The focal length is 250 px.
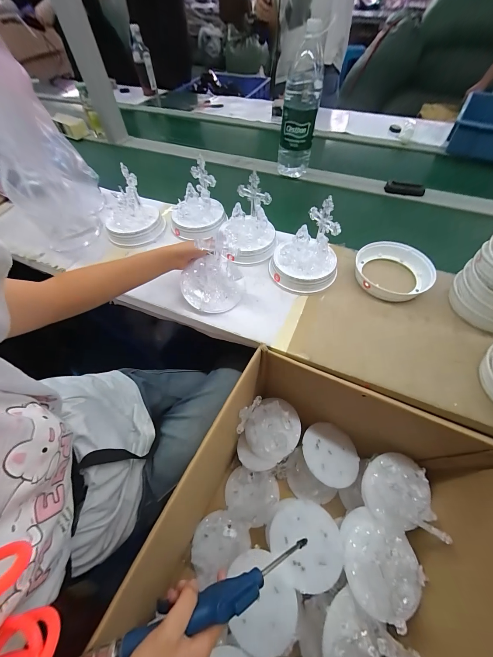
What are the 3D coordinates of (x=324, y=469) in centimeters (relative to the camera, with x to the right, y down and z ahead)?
(16.6, 29.8, 51.7)

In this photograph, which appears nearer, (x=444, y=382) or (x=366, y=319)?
(x=444, y=382)

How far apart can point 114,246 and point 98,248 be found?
42mm

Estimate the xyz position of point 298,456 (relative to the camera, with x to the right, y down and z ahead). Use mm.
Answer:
(129, 319, 610)

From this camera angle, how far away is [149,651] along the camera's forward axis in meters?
0.230

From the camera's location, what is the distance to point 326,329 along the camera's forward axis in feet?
1.610

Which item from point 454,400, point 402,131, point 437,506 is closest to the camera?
point 454,400

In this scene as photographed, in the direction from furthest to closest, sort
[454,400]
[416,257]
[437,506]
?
[416,257]
[437,506]
[454,400]

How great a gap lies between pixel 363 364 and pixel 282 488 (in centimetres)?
39.1

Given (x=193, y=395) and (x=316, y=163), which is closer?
(x=193, y=395)

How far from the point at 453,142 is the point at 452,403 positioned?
3.235 feet

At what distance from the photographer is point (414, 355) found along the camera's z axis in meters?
0.454

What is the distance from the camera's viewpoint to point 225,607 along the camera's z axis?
10.20 inches

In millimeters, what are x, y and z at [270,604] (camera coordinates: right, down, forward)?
(41, 478, 424)

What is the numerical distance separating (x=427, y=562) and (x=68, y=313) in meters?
0.734

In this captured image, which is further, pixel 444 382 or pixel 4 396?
pixel 444 382

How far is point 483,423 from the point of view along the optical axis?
1.246 feet

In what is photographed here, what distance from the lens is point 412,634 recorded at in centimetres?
39.2

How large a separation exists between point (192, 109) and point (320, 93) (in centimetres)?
85.6

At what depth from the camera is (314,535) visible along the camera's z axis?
463 millimetres

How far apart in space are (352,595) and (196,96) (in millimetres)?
2158

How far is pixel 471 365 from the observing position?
0.435 metres

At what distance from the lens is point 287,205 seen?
866mm
